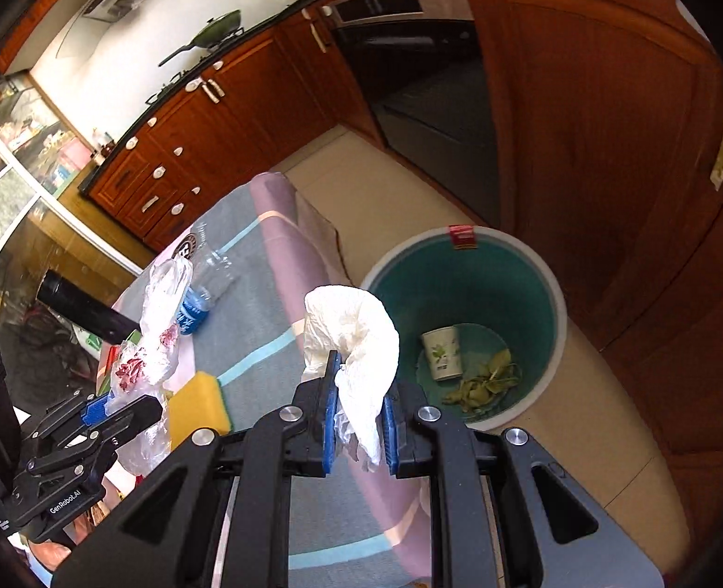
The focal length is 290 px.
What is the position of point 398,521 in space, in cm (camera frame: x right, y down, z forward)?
(2.9, 17.8, 17.1)

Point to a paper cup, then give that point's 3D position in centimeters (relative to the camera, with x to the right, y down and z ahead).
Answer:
[440, 354], at (13.1, 10.0, 45.4)

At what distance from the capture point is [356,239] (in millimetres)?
992

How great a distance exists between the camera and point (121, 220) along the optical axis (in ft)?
3.594

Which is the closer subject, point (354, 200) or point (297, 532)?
point (297, 532)

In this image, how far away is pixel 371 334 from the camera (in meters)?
0.107

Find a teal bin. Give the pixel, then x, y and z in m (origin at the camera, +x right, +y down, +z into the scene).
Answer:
(555, 314), at (0.192, 0.022, 0.236)

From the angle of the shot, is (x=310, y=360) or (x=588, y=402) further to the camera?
(x=588, y=402)

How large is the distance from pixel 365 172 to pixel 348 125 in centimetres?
32.2

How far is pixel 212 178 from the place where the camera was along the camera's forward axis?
1.237m

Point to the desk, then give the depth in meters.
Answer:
(270, 324), 0.297 meters

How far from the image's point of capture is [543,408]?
534 millimetres

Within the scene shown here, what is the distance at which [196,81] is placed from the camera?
83.9 cm

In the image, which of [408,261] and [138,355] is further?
[408,261]

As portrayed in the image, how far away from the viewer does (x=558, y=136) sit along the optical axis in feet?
0.912

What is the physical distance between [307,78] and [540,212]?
1.211m

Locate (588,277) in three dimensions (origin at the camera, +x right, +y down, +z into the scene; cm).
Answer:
(41.0, -2.8, 39.7)

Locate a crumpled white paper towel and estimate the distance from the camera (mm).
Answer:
(358,342), 112 mm

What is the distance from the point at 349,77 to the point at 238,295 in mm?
836

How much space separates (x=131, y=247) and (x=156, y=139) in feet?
1.991

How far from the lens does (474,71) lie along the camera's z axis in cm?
32.7
